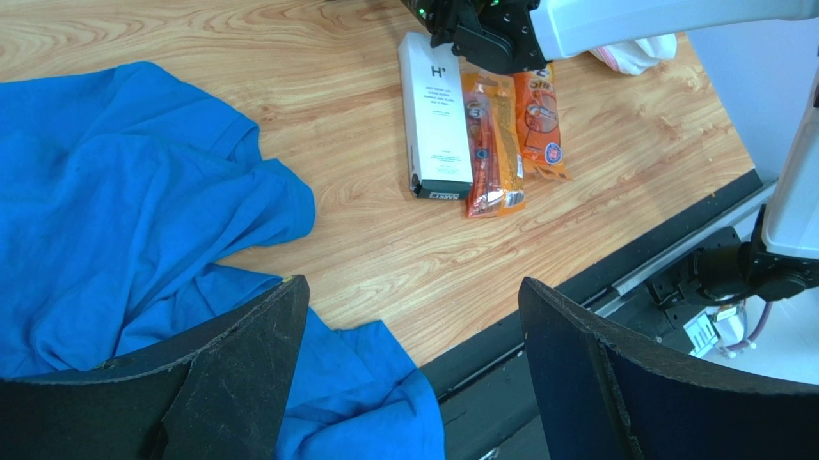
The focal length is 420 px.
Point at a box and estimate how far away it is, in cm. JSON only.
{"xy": [430, 71], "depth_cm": 42.5}
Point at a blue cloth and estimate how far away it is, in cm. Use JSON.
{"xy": [362, 413], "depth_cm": 35.3}
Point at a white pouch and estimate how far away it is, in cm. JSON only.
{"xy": [629, 56], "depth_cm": 54.5}
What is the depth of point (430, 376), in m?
0.39
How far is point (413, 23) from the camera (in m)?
0.47
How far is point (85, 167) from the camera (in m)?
0.29
